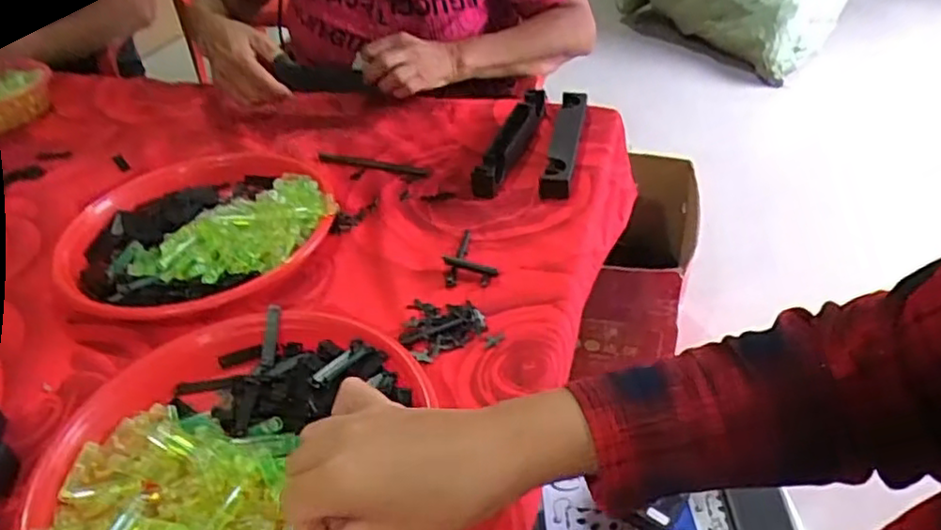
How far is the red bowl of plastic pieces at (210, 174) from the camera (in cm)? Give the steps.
Endpoints: (54, 280), (333, 188)
Real span ≈ 27.8 cm
Span in the image = sqrt((333 - 54)^2 + (280 - 188)^2) = 294 px
Focal length ≈ 670 px
Distance from the camera = focal length * real span / span in the image = 670 * 27.8 / 294 = 63.4 cm
